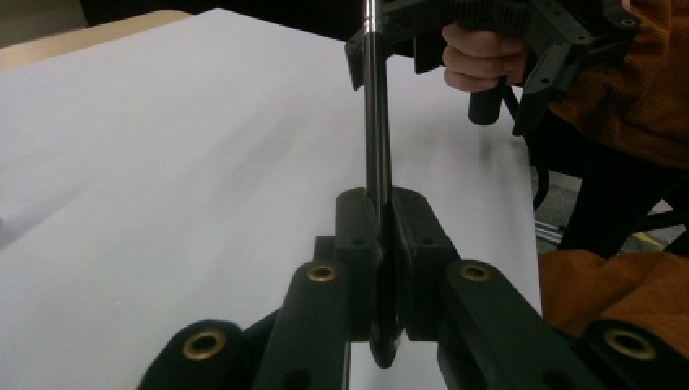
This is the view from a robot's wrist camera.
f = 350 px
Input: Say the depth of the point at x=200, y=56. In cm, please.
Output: Estimated at 42.8 cm.
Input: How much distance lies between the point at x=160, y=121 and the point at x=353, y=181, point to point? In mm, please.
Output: About 180 mm apart.
